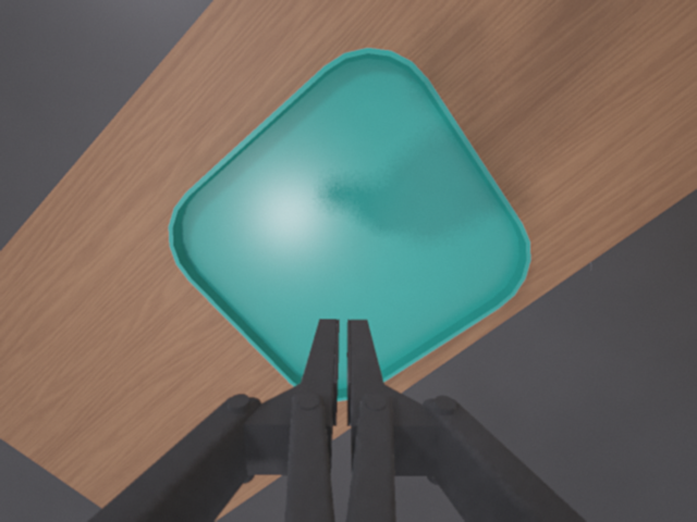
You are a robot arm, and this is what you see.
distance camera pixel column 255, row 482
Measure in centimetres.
29.8 centimetres
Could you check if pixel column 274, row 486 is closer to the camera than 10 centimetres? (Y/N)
N
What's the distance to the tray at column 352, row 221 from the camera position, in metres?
0.224 metres
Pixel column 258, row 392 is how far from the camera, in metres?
0.269 metres
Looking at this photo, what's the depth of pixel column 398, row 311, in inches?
9.6 inches
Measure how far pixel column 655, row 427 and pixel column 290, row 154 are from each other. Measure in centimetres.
35.5 centimetres
